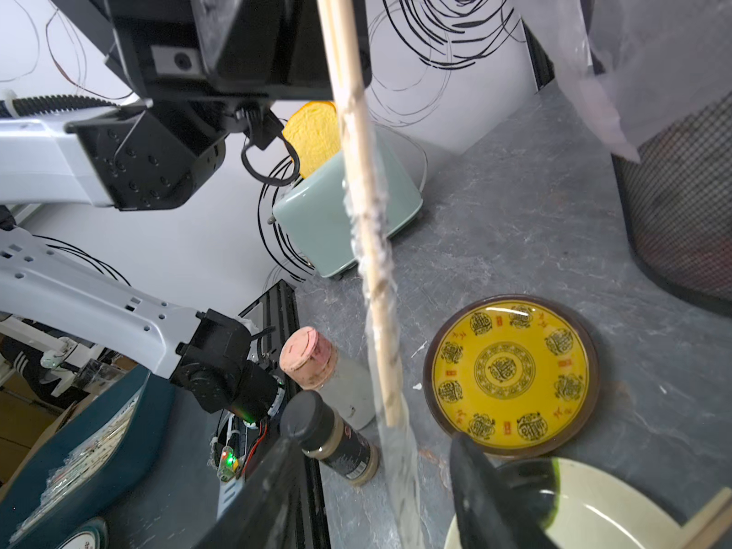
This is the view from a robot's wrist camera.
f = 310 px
1. depth of the point at (140, 406)
About 51.7 centimetres.
2. What's the distance to the point at (424, 431) from the camera position?
About 29.4 centimetres.
3. I want to know how far the point at (720, 453) is from the point at (424, 431).
About 19.9 centimetres.
4. Depth to the point at (575, 379), please.
About 24.3 centimetres.
